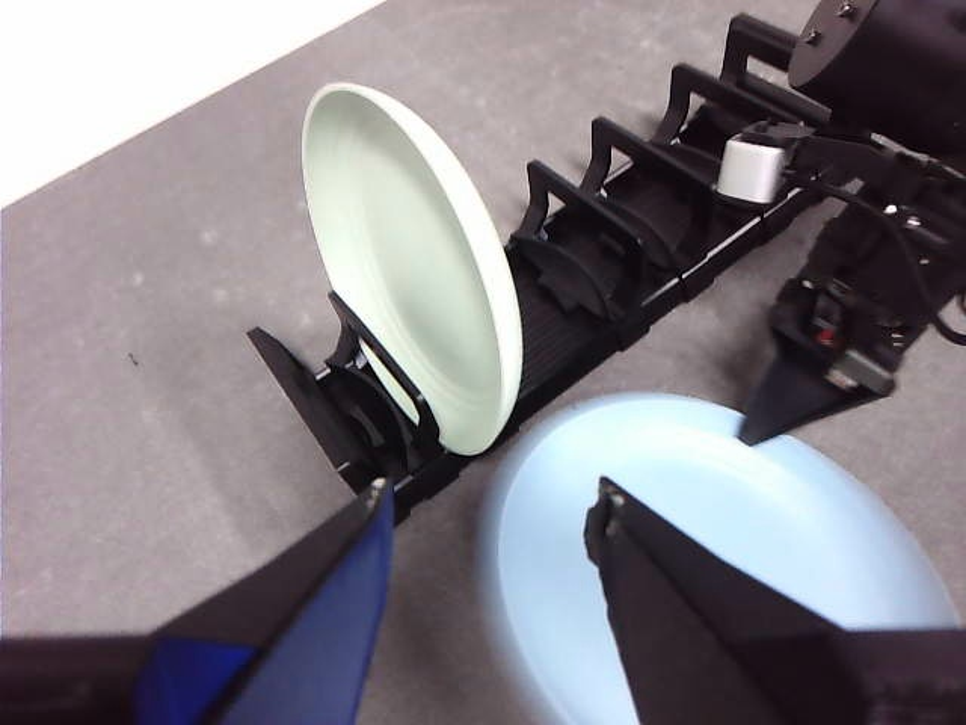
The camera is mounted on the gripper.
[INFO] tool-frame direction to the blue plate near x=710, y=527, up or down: down
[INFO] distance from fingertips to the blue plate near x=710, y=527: 25 cm
